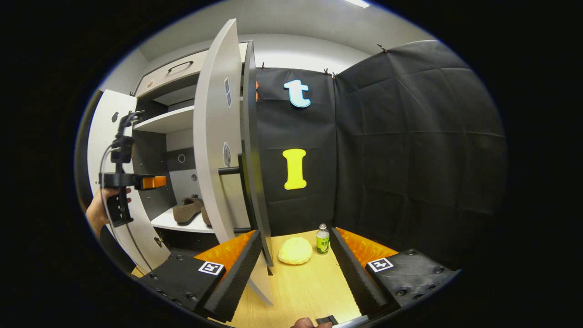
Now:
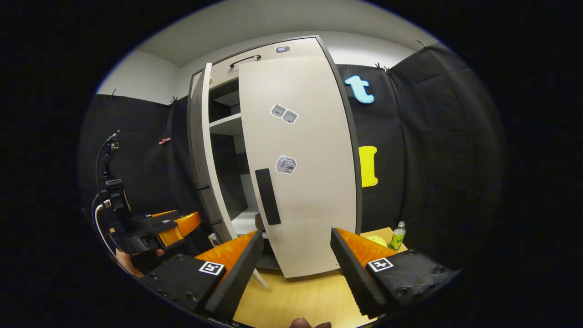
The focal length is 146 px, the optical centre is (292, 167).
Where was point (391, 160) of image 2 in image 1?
[321, 163]
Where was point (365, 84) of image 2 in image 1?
[304, 89]
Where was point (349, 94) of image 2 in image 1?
[284, 97]
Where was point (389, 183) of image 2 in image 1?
[319, 186]
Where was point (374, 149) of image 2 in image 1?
[303, 152]
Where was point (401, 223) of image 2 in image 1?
[323, 226]
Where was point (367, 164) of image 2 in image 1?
[295, 167]
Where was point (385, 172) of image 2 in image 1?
[314, 175]
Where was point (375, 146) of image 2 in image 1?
[304, 149]
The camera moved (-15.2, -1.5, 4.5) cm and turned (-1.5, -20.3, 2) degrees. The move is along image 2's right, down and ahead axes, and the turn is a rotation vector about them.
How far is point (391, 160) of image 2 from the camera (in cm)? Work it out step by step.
Match in image 1: (321, 163)
Lens distortion: too large to triangulate
Estimated depth ≈ 92.2 cm
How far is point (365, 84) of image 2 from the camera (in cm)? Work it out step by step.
Match in image 1: (304, 89)
Lens distortion: too large to triangulate
Estimated depth ≈ 85.4 cm
